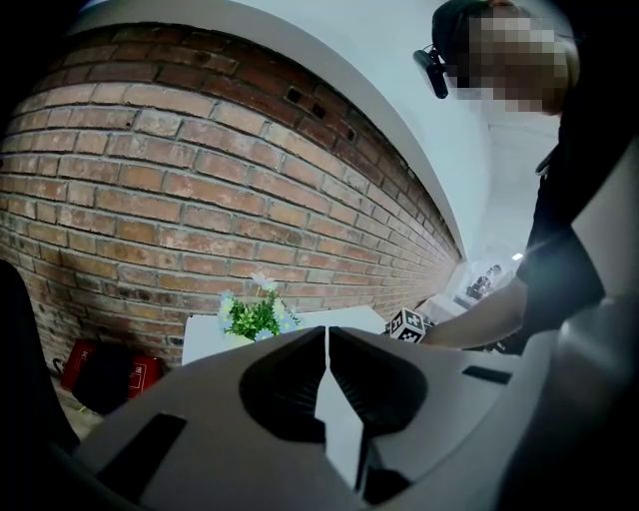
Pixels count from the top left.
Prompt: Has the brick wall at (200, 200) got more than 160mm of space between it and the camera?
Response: Yes

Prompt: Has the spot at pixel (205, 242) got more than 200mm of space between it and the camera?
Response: Yes

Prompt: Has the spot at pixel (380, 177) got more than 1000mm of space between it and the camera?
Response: No

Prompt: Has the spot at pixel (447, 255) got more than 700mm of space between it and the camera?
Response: Yes

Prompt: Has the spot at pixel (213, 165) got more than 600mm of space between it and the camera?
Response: No

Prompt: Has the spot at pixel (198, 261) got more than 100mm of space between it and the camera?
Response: Yes

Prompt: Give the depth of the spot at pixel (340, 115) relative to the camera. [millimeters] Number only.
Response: 338

